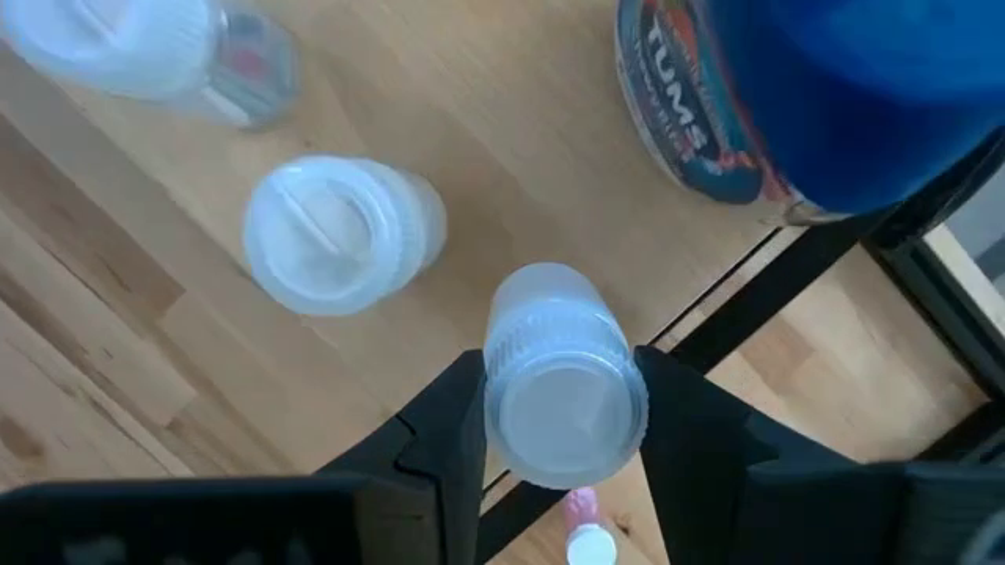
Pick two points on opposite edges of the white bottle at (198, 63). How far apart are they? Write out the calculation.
Real size ~ 6.3 cm
Opposite edges: (30, 63), (296, 63)
Size in pixels = 296 - 30 = 266 px
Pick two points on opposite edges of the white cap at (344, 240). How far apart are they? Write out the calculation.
Real size ~ 3.1 cm
Opposite edges: (344, 159), (344, 314)
Size in pixels = 314 - 159 = 155 px
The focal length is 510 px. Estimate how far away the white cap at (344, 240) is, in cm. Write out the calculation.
Depth = focal length * real size / size in pixels = 510 * 3.1 / 155 = 10.2 cm
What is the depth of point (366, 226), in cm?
10.0
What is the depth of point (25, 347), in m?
0.31
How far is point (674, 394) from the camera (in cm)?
8.2
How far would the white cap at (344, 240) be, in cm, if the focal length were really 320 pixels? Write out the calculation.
Depth = focal length * real size / size in pixels = 320 * 3.1 / 155 = 6.4 cm
